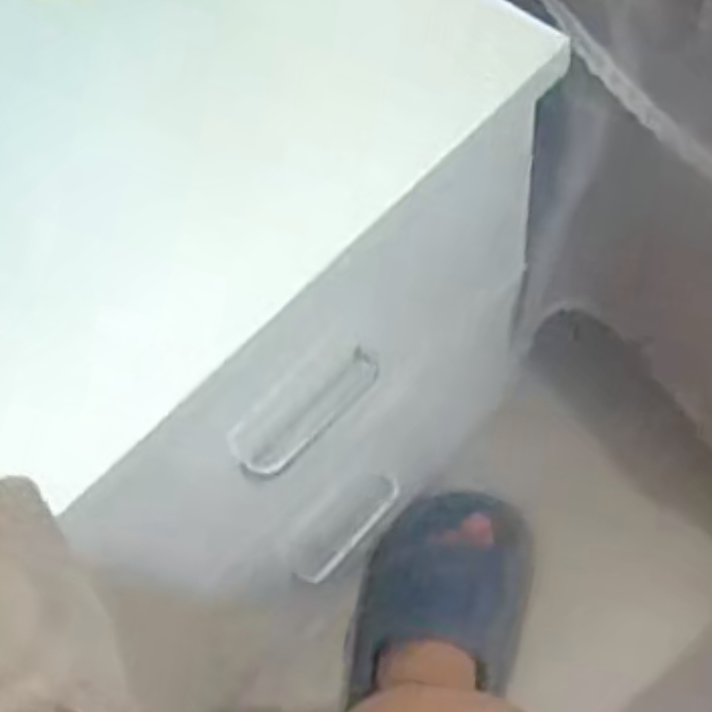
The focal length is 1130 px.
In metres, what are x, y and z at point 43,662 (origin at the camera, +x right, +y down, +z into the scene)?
(-0.116, 0.114, 0.427)

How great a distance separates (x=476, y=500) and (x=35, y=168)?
0.440 meters

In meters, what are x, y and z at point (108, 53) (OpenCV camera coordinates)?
(-0.151, -0.184, 0.701)

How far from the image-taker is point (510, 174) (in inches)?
27.36

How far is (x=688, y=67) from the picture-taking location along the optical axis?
0.666 m

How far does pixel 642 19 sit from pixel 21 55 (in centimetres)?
36.7

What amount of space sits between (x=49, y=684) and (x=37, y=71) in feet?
1.311

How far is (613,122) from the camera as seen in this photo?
28.35 inches

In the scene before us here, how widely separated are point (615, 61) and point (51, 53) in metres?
0.341

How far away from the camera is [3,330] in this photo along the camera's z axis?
687 mm

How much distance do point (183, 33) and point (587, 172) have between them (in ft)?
0.909

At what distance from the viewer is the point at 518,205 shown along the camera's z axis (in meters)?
0.738

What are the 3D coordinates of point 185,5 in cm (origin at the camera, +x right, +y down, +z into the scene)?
(-10.4, -21.5, 70.2)

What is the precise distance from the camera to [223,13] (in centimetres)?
70.8

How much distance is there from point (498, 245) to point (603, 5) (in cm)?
16.6

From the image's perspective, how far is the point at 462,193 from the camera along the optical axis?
65.1 cm

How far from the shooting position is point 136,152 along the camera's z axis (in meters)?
0.722

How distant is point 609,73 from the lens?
699 millimetres
